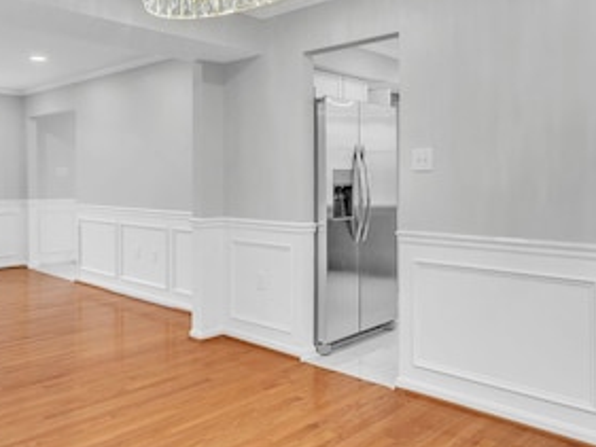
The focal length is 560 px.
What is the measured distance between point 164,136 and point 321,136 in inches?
88.5

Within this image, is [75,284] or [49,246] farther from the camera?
[49,246]

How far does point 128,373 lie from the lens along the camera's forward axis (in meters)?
3.84

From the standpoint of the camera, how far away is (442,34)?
328 centimetres

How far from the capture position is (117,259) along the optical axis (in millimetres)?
6350

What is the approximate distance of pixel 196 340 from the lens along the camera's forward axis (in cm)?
462

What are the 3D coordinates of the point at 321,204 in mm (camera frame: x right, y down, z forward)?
(161, -155, 4134)

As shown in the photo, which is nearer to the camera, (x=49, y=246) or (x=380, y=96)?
(x=380, y=96)

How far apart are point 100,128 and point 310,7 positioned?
11.7 feet

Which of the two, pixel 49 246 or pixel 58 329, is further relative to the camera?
pixel 49 246

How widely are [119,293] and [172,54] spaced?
323 cm

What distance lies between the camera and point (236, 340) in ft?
15.2

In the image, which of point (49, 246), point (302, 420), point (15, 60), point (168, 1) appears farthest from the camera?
point (49, 246)

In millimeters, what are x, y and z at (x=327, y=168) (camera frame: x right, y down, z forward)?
(207, -415, 4091)

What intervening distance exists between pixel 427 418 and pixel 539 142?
5.24 ft

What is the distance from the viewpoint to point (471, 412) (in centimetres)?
330

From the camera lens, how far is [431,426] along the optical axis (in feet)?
10.2

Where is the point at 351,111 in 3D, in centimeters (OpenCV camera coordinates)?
(39, -86, 422)

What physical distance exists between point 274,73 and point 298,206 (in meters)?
1.02

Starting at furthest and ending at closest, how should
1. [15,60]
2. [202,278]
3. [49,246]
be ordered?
[49,246] → [15,60] → [202,278]

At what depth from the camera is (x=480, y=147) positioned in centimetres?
316

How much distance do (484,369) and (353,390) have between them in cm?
80

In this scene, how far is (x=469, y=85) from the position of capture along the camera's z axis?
318 cm
